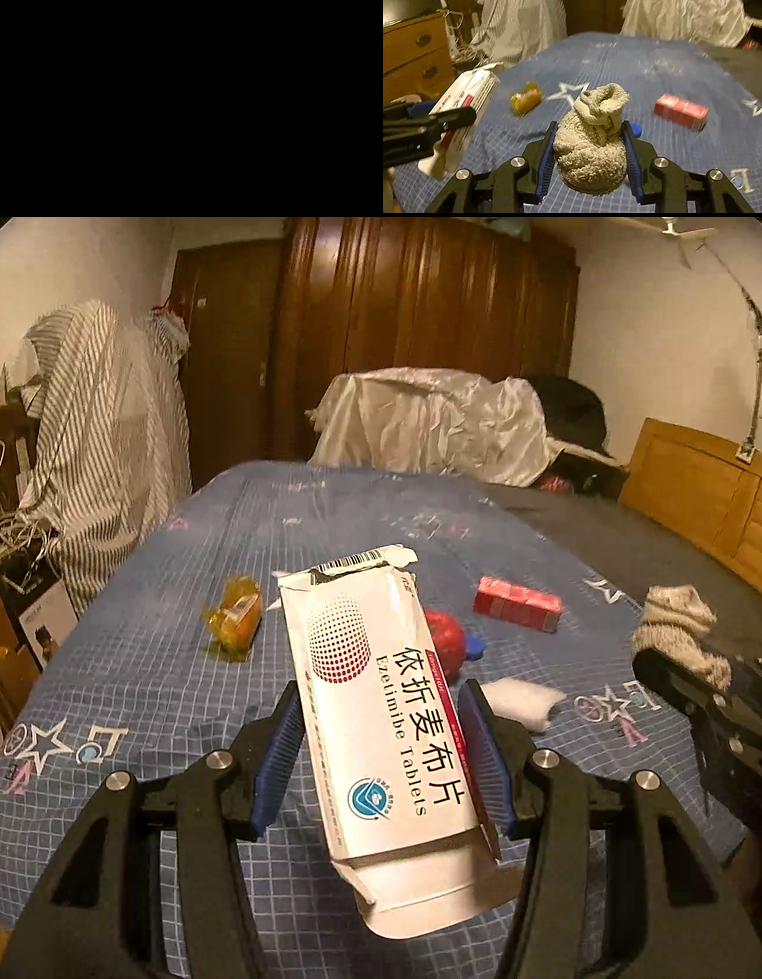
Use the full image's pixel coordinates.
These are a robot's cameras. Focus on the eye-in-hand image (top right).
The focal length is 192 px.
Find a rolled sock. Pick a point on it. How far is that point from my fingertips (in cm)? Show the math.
Where the fingertips would meet: at (590, 131), depth ≈ 12.9 cm
Rolled sock: at (593, 145), depth ≈ 9.4 cm
Forward = object depth − fingertip depth = 9.4 − 12.9 = -3.5 cm
Right of the fingertips ≈ 0.1 cm
Down from the fingertips ≈ -0.2 cm
Straight-line distance = √(forward² + right² + down²) = √((-3.5)² + 0.1² + (-0.2)²) = 3.5 cm
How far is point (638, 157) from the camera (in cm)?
8.1
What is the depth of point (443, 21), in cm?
79.7
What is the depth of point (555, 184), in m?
0.233
